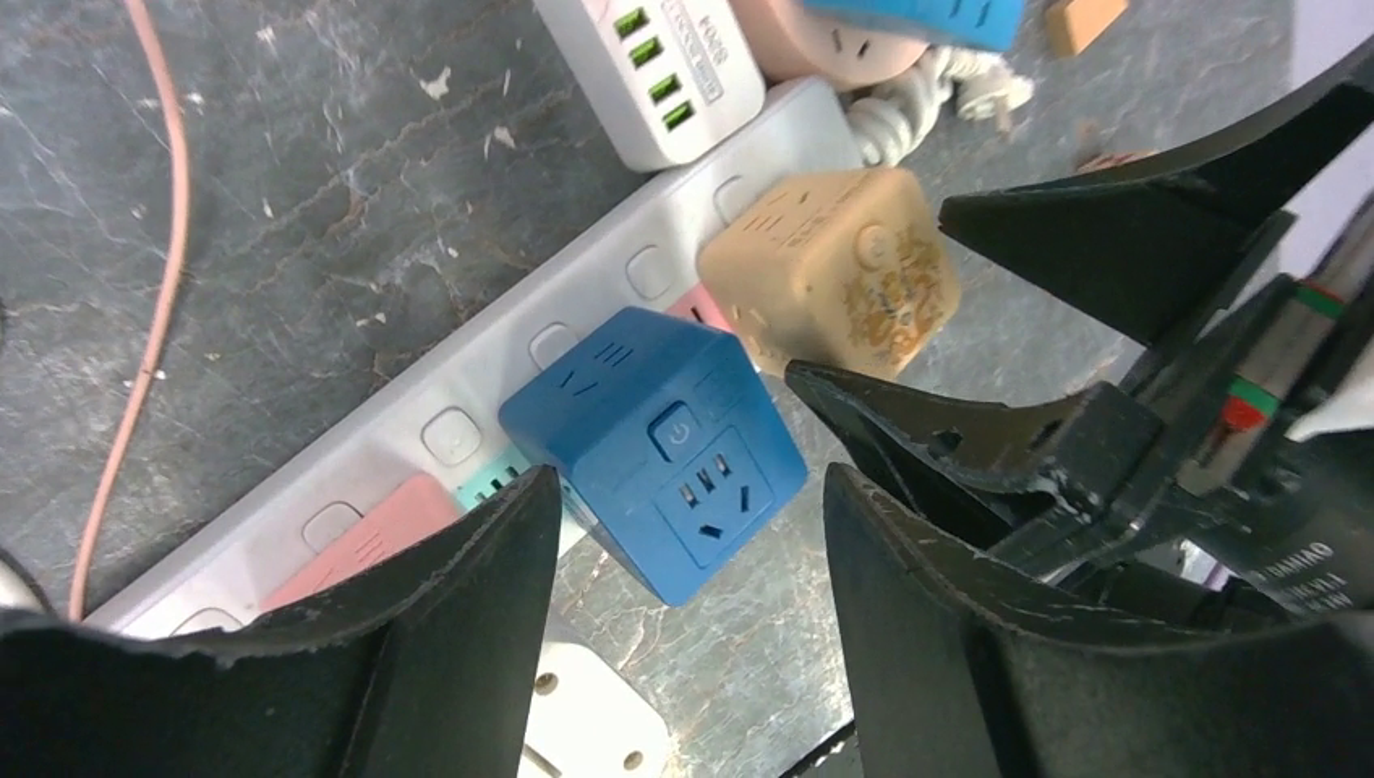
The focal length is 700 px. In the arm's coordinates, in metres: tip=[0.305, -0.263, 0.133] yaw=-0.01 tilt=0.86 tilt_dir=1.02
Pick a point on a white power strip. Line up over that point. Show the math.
White power strip: pixel (422, 428)
Going straight down, the gripper lands at: (624, 446)
Offset right in the image ≈ -0.039 m
Offset up in the image ≈ -0.002 m
Image right, in the arm's axes = (cos(yaw), sin(yaw)) = (cos(-0.01), sin(-0.01)) = (1.000, -0.010)
Image up, in the arm's axes = (-sin(yaw), cos(yaw)) = (0.010, 1.000)
Move = offset right × image right + offset up × image up = -0.039 × (1.000, -0.010) + (-0.002) × (0.010, 1.000) = (-0.039, -0.002) m
Goal = tip + move = (0.305, -0.263) + (-0.039, -0.002) = (0.266, -0.265) m
Distance to move = √((-0.039)² + (-0.002)²) = 0.039 m
Lined up before moving (within 0.02 m)? 0.039 ≥ 0.02, so no
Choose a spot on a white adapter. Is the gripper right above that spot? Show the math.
White adapter: pixel (655, 55)
Going straight down, the gripper lands at: (624, 446)
Offset right in the image ≈ 0.040 m
Offset up in the image ≈ 0.111 m
Image right, in the arm's axes = (cos(yaw), sin(yaw)) = (cos(-0.01), sin(-0.01)) = (1.000, -0.010)
Image up, in the arm's axes = (-sin(yaw), cos(yaw)) = (0.010, 1.000)
Move = offset right × image right + offset up × image up = 0.040 × (1.000, -0.010) + 0.111 × (0.010, 1.000) = (0.041, 0.111) m
Goal = tip + move = (0.305, -0.263) + (0.041, 0.111) = (0.346, -0.152) m
Distance to move = √(0.041² + 0.111²) = 0.118 m
Lined up (within 0.02 m)? 0.118 ≥ 0.02, so no
